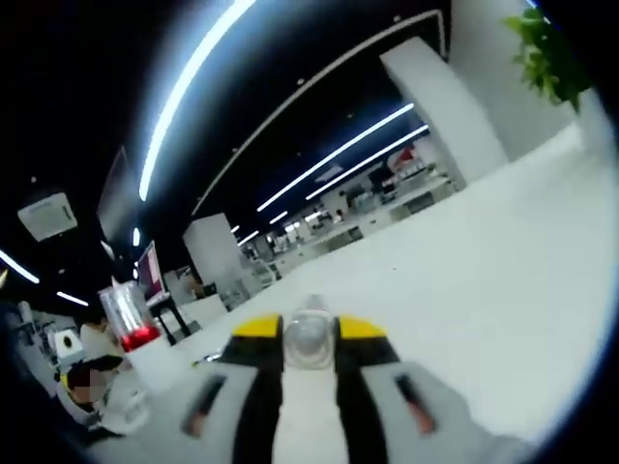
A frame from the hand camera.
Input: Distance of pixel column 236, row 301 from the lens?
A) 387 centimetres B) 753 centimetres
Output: A
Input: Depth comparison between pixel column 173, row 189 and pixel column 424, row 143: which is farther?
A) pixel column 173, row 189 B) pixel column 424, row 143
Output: B
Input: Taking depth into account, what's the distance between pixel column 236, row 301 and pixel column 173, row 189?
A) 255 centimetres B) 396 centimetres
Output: A
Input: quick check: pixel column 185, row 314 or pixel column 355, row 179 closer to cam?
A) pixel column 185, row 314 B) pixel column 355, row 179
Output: A
